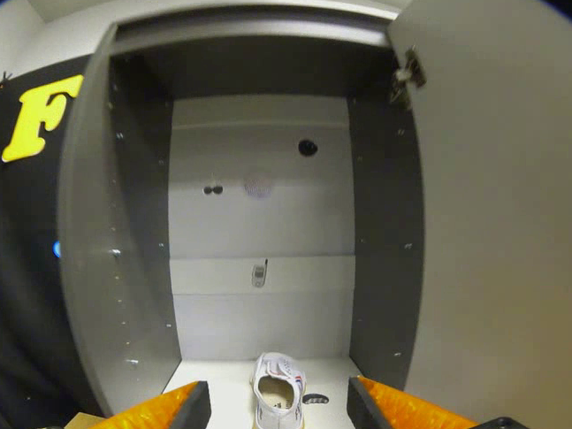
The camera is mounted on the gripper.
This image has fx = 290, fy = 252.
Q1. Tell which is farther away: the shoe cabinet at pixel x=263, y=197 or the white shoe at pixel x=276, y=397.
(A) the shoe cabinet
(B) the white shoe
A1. (A) the shoe cabinet

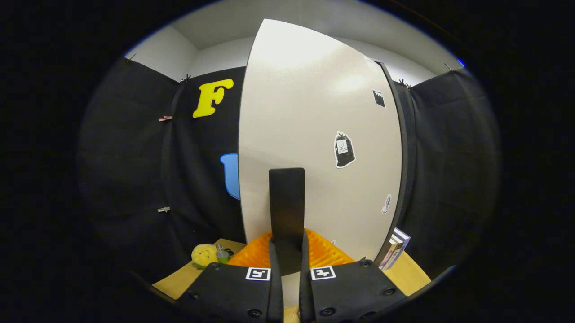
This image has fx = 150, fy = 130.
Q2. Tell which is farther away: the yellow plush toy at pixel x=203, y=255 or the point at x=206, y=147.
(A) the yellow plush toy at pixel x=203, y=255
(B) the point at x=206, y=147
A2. (B) the point at x=206, y=147

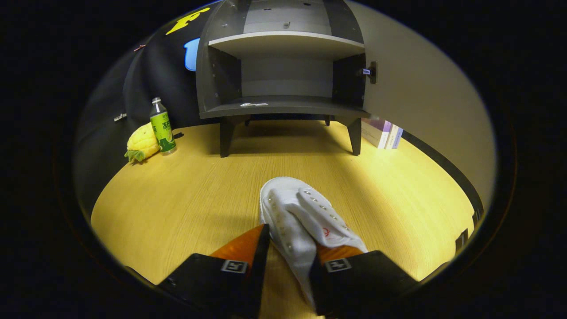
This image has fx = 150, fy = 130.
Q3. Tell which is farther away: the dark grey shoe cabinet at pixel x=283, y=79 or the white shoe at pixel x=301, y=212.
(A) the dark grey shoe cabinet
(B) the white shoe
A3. (A) the dark grey shoe cabinet

